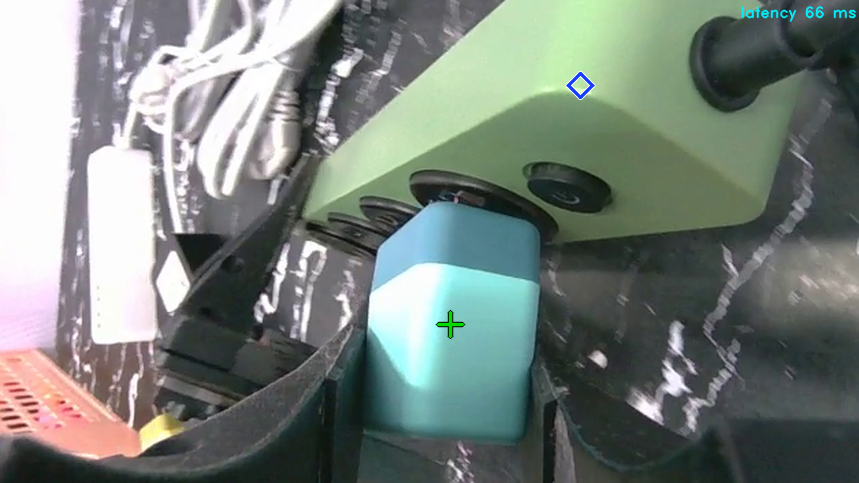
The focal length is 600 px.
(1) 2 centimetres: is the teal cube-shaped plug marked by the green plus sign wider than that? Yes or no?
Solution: Yes.
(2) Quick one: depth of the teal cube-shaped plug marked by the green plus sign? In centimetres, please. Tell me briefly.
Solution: Roughly 12.2 centimetres.
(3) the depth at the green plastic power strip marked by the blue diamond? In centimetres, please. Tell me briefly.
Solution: 9.0 centimetres or so.
